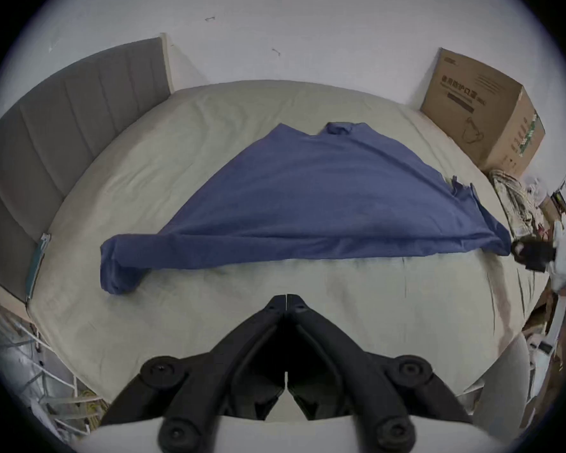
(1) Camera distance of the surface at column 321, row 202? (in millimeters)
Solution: 243 millimeters
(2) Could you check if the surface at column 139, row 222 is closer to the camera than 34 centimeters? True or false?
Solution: true
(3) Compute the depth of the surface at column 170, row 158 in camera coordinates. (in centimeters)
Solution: 30.4 centimeters
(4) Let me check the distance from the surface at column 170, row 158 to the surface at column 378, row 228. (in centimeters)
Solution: 38.9 centimeters
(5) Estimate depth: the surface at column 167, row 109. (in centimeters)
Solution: 51.1 centimeters
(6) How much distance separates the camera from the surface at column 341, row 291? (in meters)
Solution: 0.180 meters
